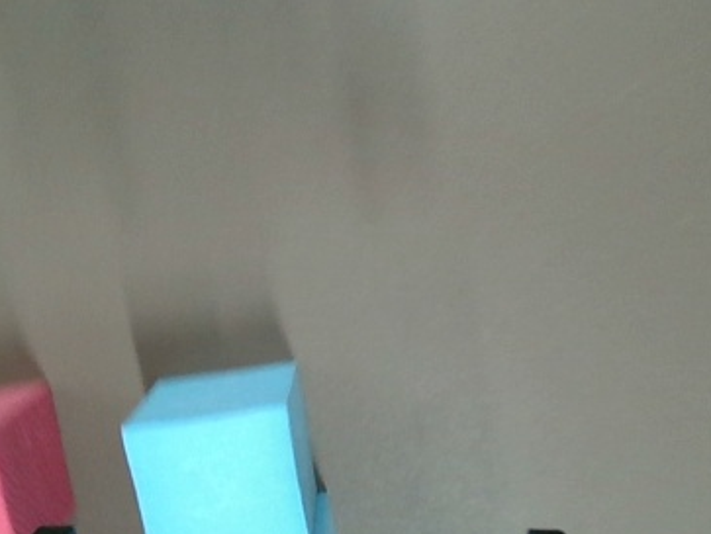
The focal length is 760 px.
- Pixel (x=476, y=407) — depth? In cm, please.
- ~33.0 centimeters.
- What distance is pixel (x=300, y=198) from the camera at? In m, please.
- ~0.318 meters.
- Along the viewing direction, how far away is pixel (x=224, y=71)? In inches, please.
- ~12.2 inches.
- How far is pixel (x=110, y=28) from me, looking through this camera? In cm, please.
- ~30.8 centimeters.
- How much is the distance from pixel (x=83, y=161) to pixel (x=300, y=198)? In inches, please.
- ~3.6 inches.
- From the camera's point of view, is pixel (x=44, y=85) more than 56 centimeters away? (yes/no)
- No.
